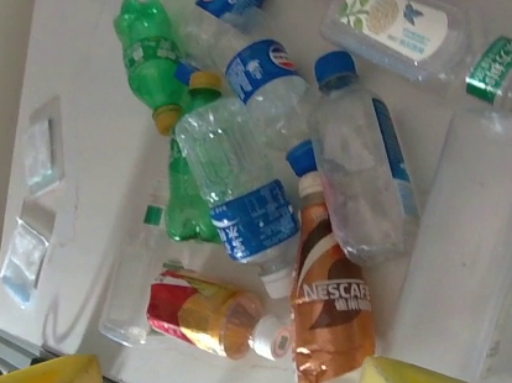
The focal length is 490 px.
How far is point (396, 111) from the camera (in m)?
0.369
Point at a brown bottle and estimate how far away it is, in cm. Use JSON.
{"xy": [332, 313], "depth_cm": 32.7}
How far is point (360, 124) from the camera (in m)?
0.336
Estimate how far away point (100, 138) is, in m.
0.621
